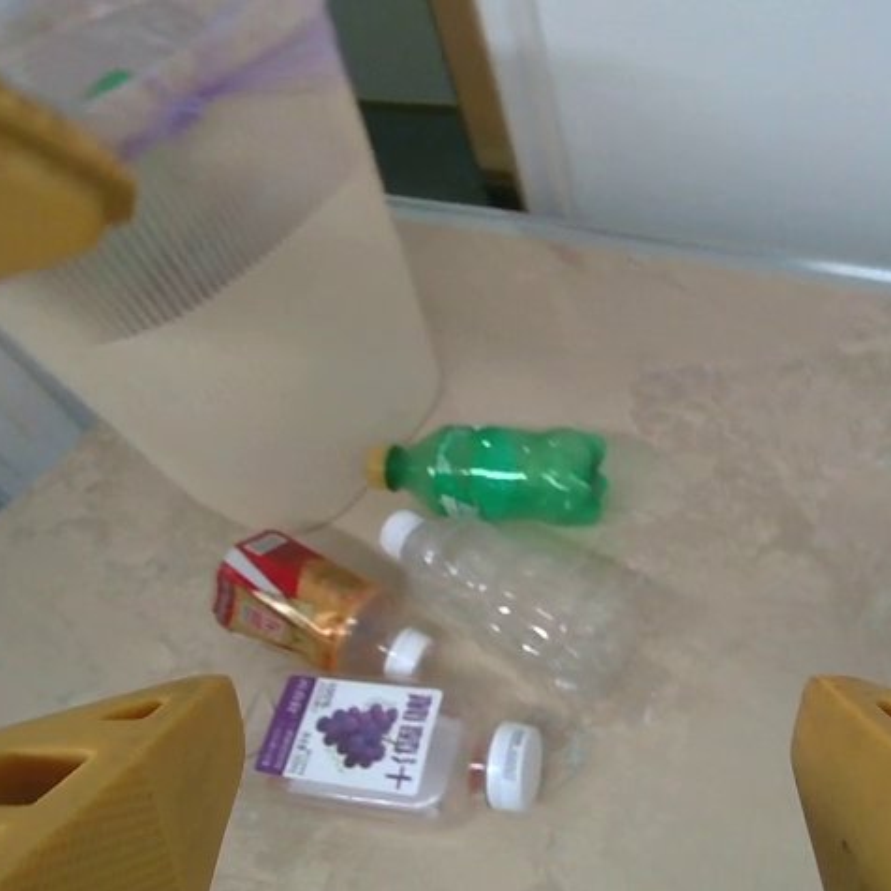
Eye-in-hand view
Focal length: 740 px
lateral correction for the purple grape label at pixel (377,740) ... Left.
Up or down in image to aim the fingers at the purple grape label at pixel (377,740) ... Down.
the purple grape label at pixel (377,740) approach depth from the fingertips ... 8 inches.
